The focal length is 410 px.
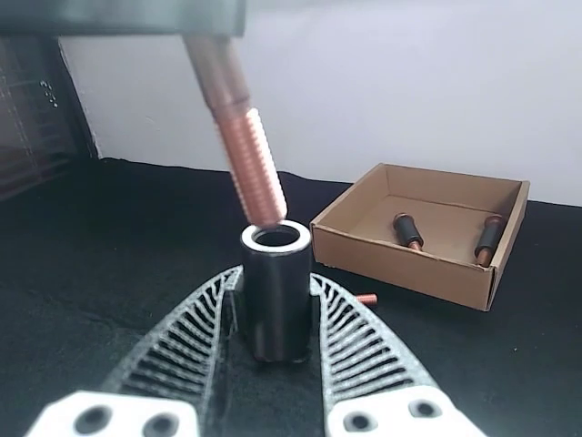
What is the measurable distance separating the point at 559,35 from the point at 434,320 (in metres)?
0.275

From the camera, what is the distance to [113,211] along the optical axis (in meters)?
0.592

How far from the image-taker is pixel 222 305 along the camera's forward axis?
0.116 metres

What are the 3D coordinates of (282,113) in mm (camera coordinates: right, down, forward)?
(-9, -130, 544)

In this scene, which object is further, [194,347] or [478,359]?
[478,359]

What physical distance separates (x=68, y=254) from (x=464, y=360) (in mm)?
440

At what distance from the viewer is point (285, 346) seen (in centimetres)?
12.3

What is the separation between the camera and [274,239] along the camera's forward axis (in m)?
0.123

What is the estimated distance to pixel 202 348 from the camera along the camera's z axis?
0.321 ft

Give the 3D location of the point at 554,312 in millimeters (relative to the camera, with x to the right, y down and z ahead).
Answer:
(199, 76, 310)

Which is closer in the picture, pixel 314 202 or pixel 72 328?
pixel 72 328

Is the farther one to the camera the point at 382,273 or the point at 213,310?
the point at 382,273

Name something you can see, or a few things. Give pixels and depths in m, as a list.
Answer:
- sleeve [275, 291]: 0.115 m

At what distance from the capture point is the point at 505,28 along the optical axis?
38.4cm

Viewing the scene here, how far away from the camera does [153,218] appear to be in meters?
0.550

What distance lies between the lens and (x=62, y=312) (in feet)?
1.307

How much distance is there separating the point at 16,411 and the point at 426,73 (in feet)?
1.549

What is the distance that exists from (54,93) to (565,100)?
0.732 meters
